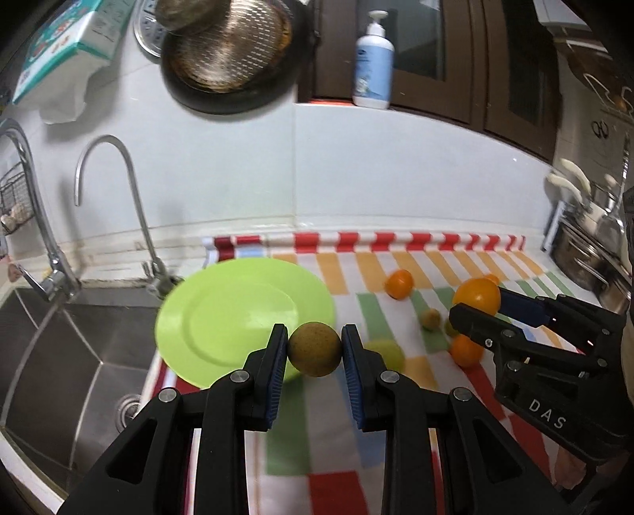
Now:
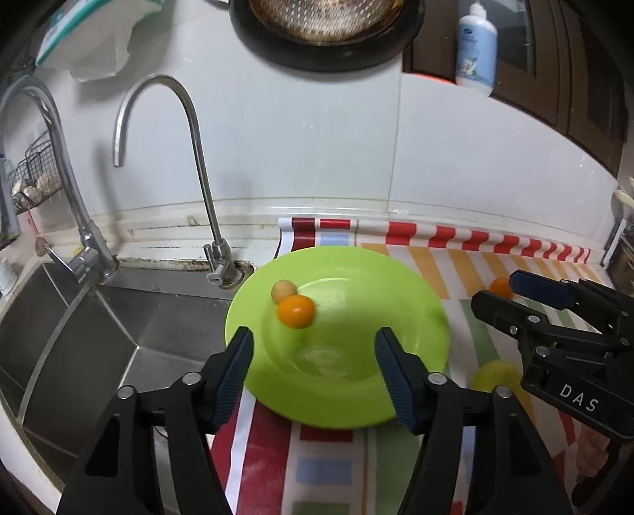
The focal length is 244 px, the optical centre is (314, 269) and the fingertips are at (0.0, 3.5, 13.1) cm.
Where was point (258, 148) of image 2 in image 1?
[183, 182]
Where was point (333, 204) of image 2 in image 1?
[247, 223]
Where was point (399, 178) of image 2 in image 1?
[301, 196]
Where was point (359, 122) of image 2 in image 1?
[261, 152]
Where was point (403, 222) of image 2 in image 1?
[306, 232]
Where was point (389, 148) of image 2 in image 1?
[288, 171]
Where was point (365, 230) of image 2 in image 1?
[275, 243]
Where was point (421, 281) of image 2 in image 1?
[320, 281]
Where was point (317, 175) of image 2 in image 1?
[231, 200]
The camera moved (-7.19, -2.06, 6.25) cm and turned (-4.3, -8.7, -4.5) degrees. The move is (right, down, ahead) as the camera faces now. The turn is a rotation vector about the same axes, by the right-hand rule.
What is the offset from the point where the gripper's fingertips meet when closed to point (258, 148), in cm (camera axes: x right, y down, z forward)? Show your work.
In image 1: (183, 182)
Lens distortion: too large to triangulate
Depth ≈ 29.5 cm
Right of the camera ≈ -7.6 cm
Down from the camera ≈ -16.3 cm
Offset = (right, down, depth) − fingertips = (-7.6, -16.3, 29.5) − (0.0, 3.5, 13.1) = (-7.6, -19.8, 16.4) cm
If I closed now, would that point be between the fingertips? no
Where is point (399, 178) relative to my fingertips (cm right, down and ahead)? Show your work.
In image 1: (301, 196)
Lens distortion: too large to triangulate
Depth ≈ 30.9 cm
Right of the camera ≈ 11.9 cm
Down from the camera ≈ -12.6 cm
Offset = (right, down, depth) − fingertips = (11.9, -12.6, 30.9) − (0.0, 3.5, 13.1) = (11.9, -16.1, 17.8) cm
If I closed now, would that point be between the fingertips? no
